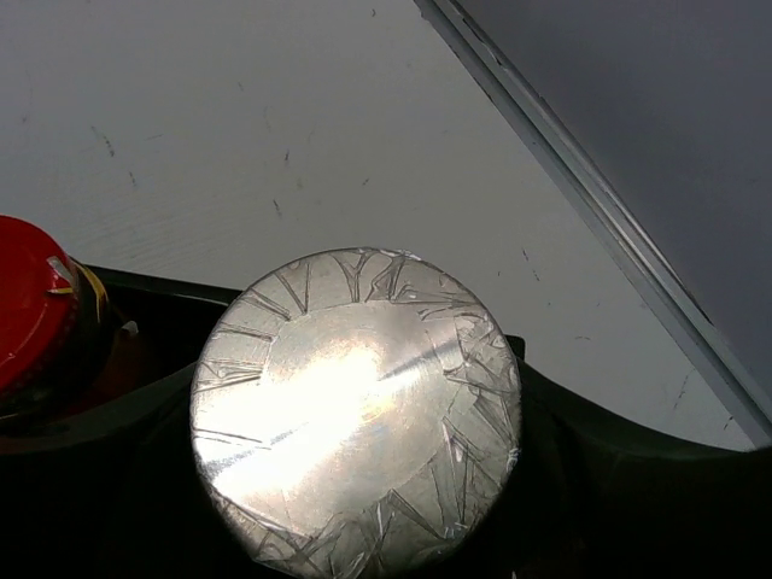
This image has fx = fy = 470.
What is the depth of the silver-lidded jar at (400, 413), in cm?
9.5
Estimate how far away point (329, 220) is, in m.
0.320
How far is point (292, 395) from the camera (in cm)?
9.9
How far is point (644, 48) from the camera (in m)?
0.322
